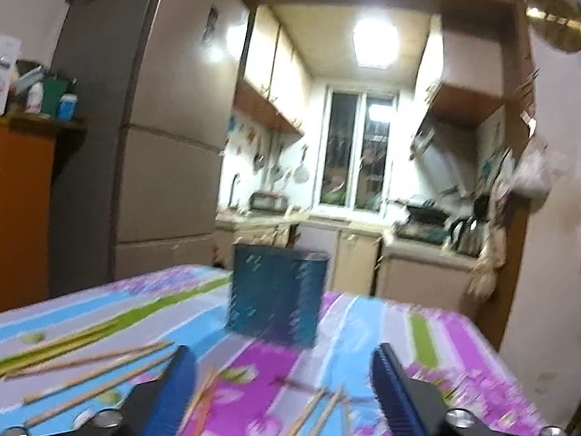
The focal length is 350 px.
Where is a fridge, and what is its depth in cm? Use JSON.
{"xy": [153, 50], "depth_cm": 86.0}
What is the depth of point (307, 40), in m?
2.503
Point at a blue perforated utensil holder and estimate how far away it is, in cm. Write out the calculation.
Pixel: (278, 284)
Edges: (230, 288), (321, 301)
Size in the image = √((321 − 230)² + (301 − 288)²) = 92 px
True size ≈ 13.7 cm
Distance = focal length × true size ÷ size in the image = 350 × 13.7 ÷ 92 = 52.1 cm
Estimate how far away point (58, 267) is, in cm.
104.4
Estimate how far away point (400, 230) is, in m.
2.171
